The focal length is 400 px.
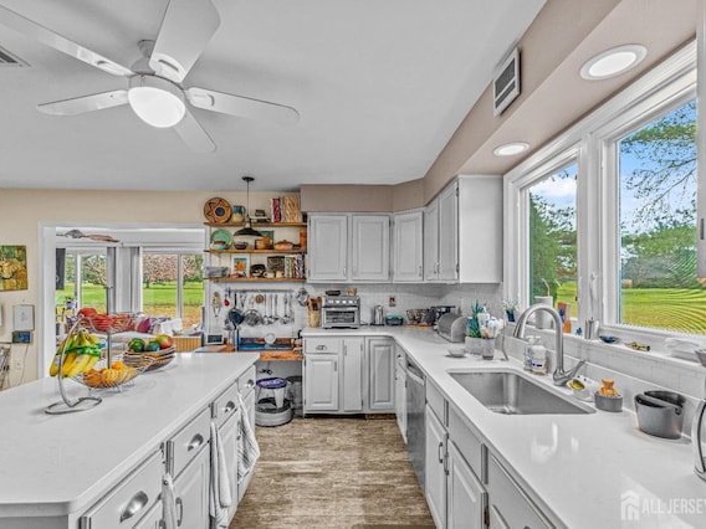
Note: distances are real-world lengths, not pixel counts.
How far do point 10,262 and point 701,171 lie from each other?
5.83m

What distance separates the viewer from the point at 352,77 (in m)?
2.03

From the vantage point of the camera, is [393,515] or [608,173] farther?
[393,515]

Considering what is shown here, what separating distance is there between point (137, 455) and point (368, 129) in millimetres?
2294

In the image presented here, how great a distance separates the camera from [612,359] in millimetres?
1638

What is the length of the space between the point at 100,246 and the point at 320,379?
5394mm

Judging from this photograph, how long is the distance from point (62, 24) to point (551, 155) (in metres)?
2.41

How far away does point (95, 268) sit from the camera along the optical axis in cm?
730

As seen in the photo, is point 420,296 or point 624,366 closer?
point 624,366

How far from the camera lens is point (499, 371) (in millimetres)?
2222

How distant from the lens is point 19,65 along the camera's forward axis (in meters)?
1.87

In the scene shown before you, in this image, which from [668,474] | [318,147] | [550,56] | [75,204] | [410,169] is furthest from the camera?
[75,204]

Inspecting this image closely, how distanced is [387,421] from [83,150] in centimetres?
356

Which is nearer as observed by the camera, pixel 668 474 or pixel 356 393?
pixel 668 474

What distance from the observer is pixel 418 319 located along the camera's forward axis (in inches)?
179

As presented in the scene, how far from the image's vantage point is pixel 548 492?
892 mm

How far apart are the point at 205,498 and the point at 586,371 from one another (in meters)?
1.78

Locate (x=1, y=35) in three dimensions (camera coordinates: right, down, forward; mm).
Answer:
(-1454, -950, 1641)

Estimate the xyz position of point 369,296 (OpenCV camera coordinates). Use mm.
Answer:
(196, 370, 4617)

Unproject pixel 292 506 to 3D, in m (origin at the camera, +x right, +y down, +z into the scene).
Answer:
(-0.37, 1.48, 2.42)

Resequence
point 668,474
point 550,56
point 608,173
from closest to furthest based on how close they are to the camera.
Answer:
point 668,474 → point 550,56 → point 608,173

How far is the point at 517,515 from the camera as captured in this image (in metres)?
1.06

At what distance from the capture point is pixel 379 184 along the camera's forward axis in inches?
168
